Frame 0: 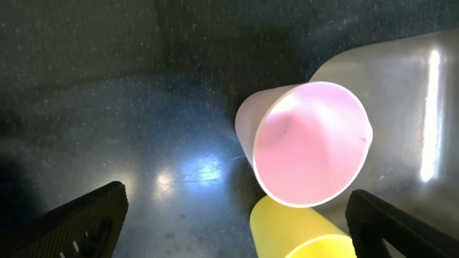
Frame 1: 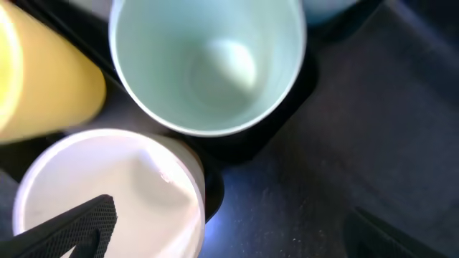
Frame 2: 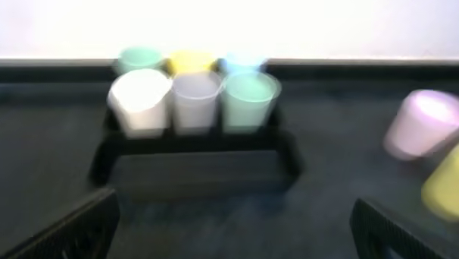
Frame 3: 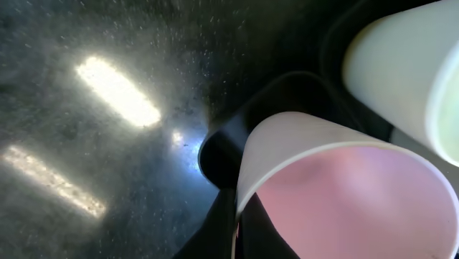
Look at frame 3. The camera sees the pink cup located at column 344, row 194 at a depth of 13.0 cm.
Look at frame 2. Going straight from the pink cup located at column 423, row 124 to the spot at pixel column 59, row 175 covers 50.5 cm.
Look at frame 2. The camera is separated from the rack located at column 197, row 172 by 33.9 cm.
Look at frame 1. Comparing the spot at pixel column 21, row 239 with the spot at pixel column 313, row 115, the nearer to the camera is the spot at pixel column 21, row 239.
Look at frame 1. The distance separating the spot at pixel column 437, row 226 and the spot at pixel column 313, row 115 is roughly 12.2 cm.
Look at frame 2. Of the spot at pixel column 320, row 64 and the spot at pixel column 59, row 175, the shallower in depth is the spot at pixel column 59, row 175.
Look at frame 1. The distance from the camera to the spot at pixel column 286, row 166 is 16.9 cm.
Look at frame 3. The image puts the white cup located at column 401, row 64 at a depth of 11.4 cm.
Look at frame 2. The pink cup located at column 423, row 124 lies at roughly 35.3 cm from the camera.
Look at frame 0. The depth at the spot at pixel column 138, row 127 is 18.6 cm.
